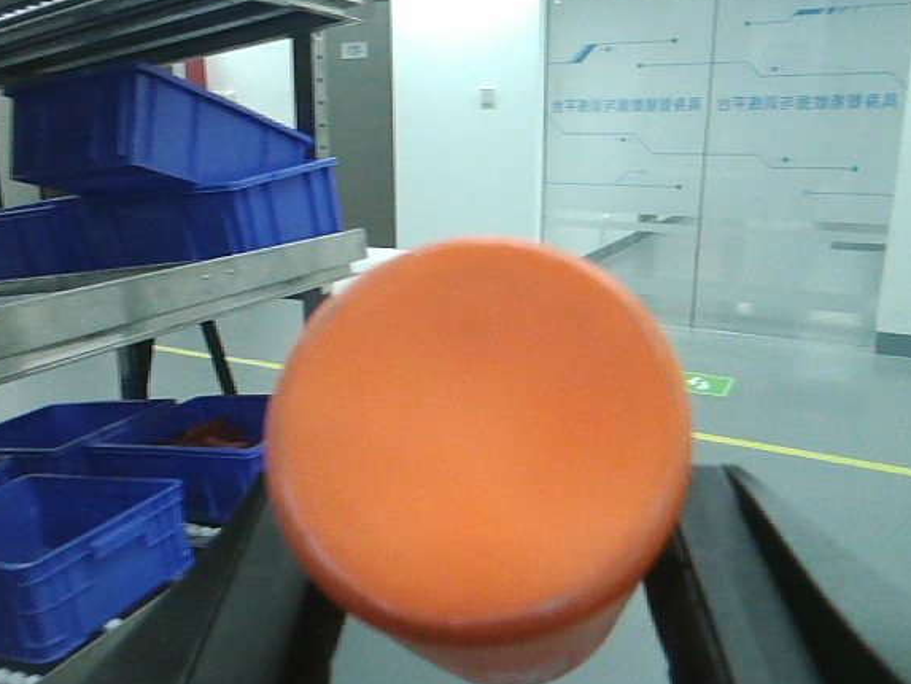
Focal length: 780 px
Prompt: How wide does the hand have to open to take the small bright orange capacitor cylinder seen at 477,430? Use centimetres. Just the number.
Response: 4.3

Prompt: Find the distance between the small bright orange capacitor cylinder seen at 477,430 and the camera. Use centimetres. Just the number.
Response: 8.0

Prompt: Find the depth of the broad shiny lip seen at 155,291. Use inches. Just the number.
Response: 40.4

